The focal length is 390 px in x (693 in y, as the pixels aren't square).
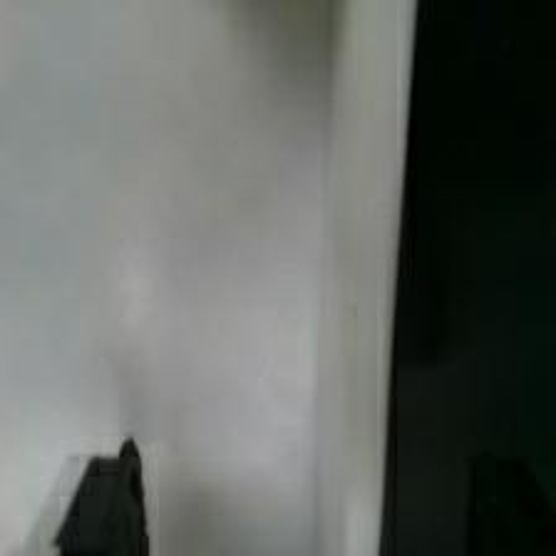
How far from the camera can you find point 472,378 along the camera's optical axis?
0.09m

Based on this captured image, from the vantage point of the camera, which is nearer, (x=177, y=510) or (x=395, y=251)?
(x=395, y=251)

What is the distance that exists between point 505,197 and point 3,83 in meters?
0.11

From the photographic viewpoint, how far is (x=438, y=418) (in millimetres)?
89

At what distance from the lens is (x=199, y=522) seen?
0.10m

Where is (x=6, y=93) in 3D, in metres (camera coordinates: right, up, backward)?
(-0.055, 0.020, -0.079)

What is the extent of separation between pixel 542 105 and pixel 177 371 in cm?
9.0

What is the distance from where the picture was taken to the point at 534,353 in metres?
0.10

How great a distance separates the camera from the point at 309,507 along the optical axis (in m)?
0.10

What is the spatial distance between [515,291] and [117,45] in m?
0.10

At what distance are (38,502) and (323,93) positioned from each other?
88 millimetres

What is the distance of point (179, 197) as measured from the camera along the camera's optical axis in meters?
0.09

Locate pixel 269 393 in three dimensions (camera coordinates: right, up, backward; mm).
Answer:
(-3, -17, -97)

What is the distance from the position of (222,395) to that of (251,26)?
4.9 centimetres

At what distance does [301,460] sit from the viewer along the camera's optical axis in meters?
0.10

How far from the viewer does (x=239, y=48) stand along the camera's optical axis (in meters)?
0.08

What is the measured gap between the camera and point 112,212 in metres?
0.09

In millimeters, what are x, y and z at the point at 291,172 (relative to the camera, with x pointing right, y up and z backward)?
(2, 13, -86)
